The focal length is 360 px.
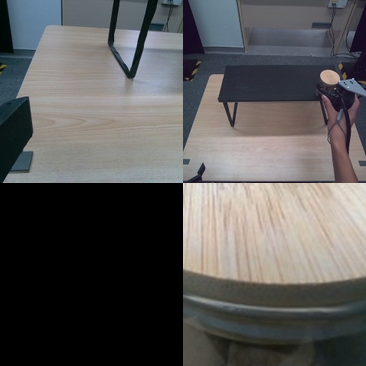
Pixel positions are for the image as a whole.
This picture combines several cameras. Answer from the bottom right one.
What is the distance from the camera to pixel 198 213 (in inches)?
2.53

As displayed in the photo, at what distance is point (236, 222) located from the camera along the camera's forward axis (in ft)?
0.206

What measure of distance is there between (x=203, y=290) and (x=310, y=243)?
19 mm

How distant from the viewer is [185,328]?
60 mm

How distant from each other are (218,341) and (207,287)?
1.2cm

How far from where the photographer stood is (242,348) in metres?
0.060

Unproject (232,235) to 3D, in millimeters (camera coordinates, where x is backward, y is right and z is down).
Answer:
(-59, -7, -6)

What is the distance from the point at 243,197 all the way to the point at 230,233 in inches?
0.55

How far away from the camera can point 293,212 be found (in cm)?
6.7

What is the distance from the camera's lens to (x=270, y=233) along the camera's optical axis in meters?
0.060

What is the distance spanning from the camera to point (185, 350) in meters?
0.064

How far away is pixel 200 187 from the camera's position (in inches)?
2.89

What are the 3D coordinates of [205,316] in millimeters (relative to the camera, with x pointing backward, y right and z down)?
(-56, -11, 7)

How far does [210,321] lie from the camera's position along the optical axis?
0.056 metres

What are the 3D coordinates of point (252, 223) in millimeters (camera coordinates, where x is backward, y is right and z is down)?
(-62, -4, -9)
